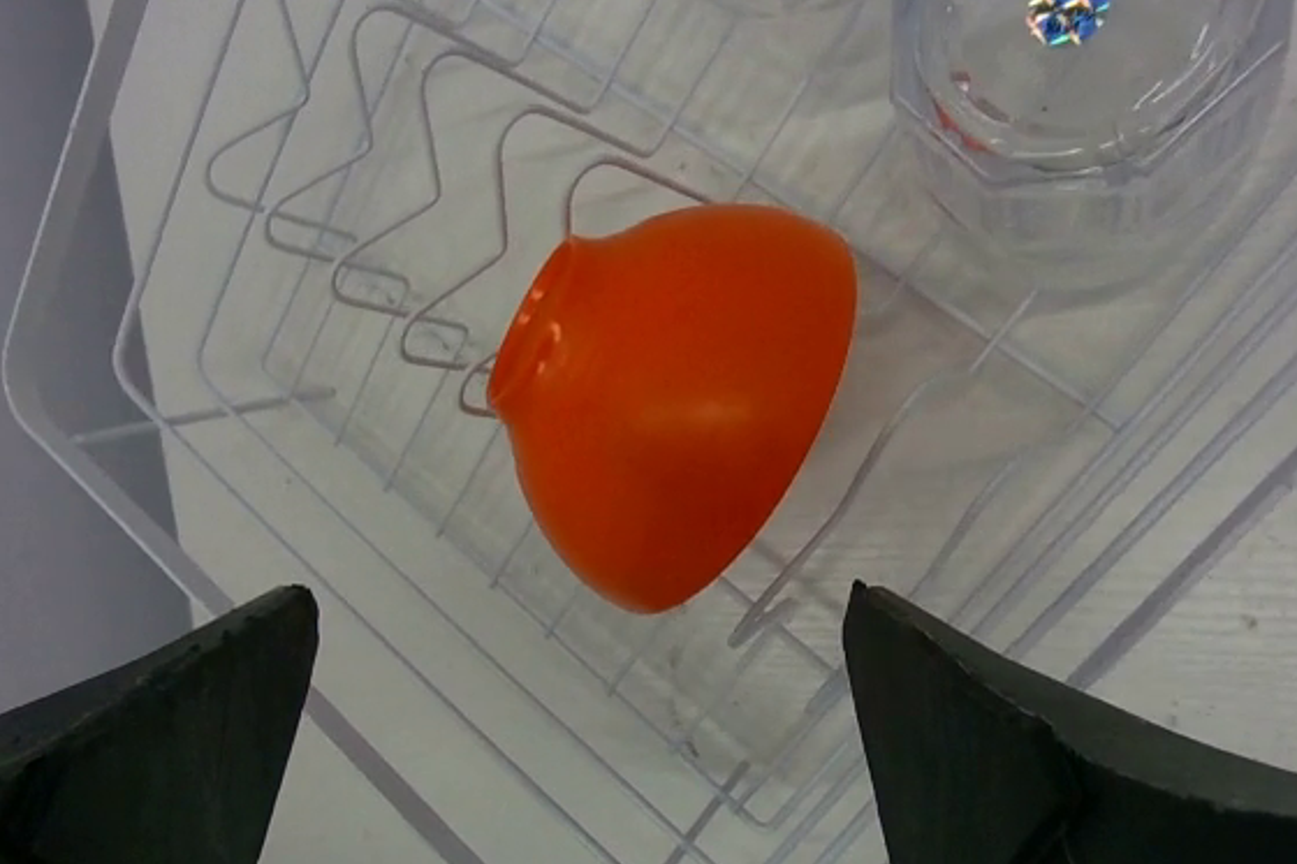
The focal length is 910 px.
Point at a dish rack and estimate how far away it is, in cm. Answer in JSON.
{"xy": [424, 110], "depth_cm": 34.2}
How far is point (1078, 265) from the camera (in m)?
0.256
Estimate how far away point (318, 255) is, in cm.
37.4
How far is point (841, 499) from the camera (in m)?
0.298
